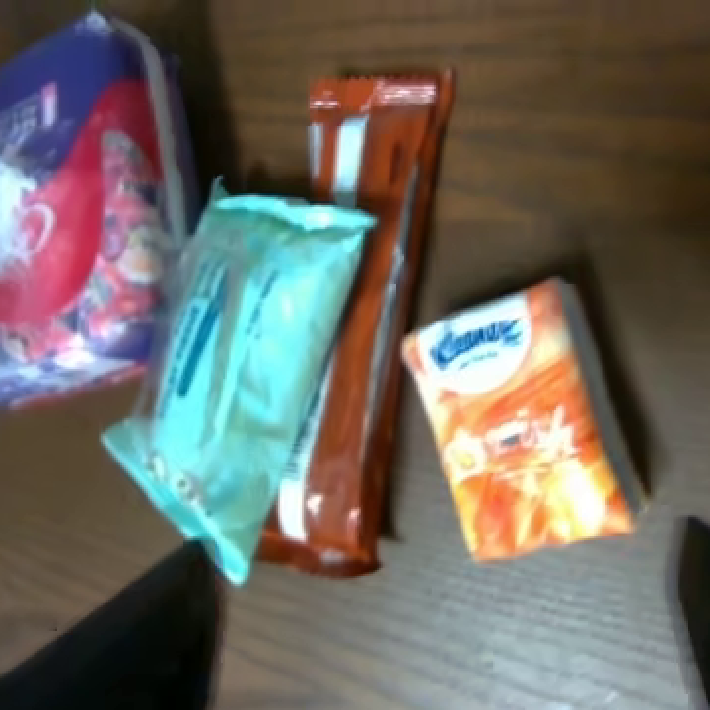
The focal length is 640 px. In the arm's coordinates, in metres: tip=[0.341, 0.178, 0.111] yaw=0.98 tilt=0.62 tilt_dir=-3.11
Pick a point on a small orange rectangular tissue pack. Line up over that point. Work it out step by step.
Small orange rectangular tissue pack: pixel (525, 444)
Where the gripper would land: (556, 497)
Offset right in the picture ≈ -0.009 m
Offset up in the picture ≈ 0.015 m
Picture right, in the arm's axes = (cos(yaw), sin(yaw)) = (cos(0.98), sin(0.98)) = (0.557, 0.830)
Picture up, in the arm's axes = (-sin(yaw), cos(yaw)) = (-0.830, 0.557)
Move = offset right · picture right + offset up · picture up = -0.009 · (0.557, 0.830) + 0.015 · (-0.830, 0.557) = (-0.017, 0.001) m
New position = tip + move = (0.341, 0.178) + (-0.017, 0.001) = (0.324, 0.179) m
Length of the move = √((-0.017)² + 0.001²) = 0.017 m
Lined up before moving (within 0.02 m)? 0.017 < 0.02, so yes
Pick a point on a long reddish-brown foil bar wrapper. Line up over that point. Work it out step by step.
Long reddish-brown foil bar wrapper: pixel (395, 235)
Where the gripper would land: (556, 497)
Offset right in the picture ≈ -0.054 m
Offset up in the picture ≈ 0.081 m
Picture right, in the arm's axes = (cos(yaw), sin(yaw)) = (cos(0.98), sin(0.98)) = (0.557, 0.830)
Picture up, in the arm's axes = (-sin(yaw), cos(yaw)) = (-0.830, 0.557)
Move = offset right · picture right + offset up · picture up = -0.054 · (0.557, 0.830) + 0.081 · (-0.830, 0.557) = (-0.097, 0.000) m
New position = tip + move = (0.341, 0.178) + (-0.097, 0.000) = (0.244, 0.178) m
Length of the move = √((-0.097)² + 0.000²) = 0.097 m
Lined up before moving (within 0.02 m)? 0.097 ≥ 0.02, so no
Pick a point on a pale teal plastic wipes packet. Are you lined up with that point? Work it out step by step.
Pale teal plastic wipes packet: pixel (241, 365)
Where the gripper would land: (556, 497)
Offset right in the picture ≈ -0.094 m
Offset up in the picture ≈ 0.037 m
Picture right, in the arm's axes = (cos(yaw), sin(yaw)) = (cos(0.98), sin(0.98)) = (0.557, 0.830)
Picture up, in the arm's axes = (-sin(yaw), cos(yaw)) = (-0.830, 0.557)
Move = offset right · picture right + offset up · picture up = -0.094 · (0.557, 0.830) + 0.037 · (-0.830, 0.557) = (-0.083, -0.057) m
New position = tip + move = (0.341, 0.178) + (-0.083, -0.057) = (0.258, 0.121) m
Length of the move = √((-0.083)² + (-0.057)²) = 0.101 m
Lined up (within 0.02 m)? 0.101 ≥ 0.02, so no
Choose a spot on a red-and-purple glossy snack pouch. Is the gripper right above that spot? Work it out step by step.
Red-and-purple glossy snack pouch: pixel (22, 235)
Where the gripper would land: (556, 497)
Offset right in the picture ≈ -0.179 m
Offset up in the picture ≈ 0.082 m
Picture right, in the arm's axes = (cos(yaw), sin(yaw)) = (cos(0.98), sin(0.98)) = (0.557, 0.830)
Picture up, in the arm's axes = (-sin(yaw), cos(yaw)) = (-0.830, 0.557)
Move = offset right · picture right + offset up · picture up = -0.179 · (0.557, 0.830) + 0.082 · (-0.830, 0.557) = (-0.168, -0.103) m
New position = tip + move = (0.341, 0.178) + (-0.168, -0.103) = (0.173, 0.075) m
Length of the move = √((-0.168)² + (-0.103)²) = 0.197 m
Lined up (within 0.02 m)? 0.197 ≥ 0.02, so no
